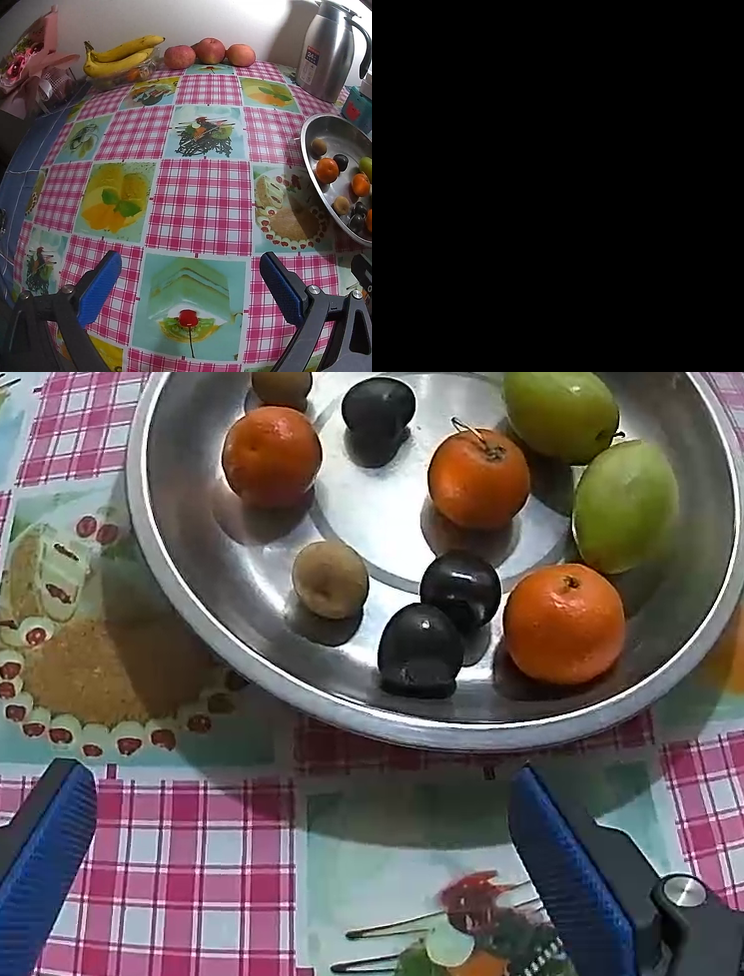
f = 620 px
Need to know the nearer one: point (292,721) or point (105,387).
point (292,721)
Please compute the straight-line distance between the round steel tray at (681,419) and point (32,855). Measure in cm.
26 centimetres
Distance between point (292,721) and point (240,837) please
Measure in cm.
4 centimetres
So how far away from us is the round steel tray at (681,419) in this picture in cm?
22 centimetres
Please report the distance between the lens and point (700,394). Measure in cm.
21 centimetres
What distance separates point (32,855) from the camera in cm?
8 centimetres
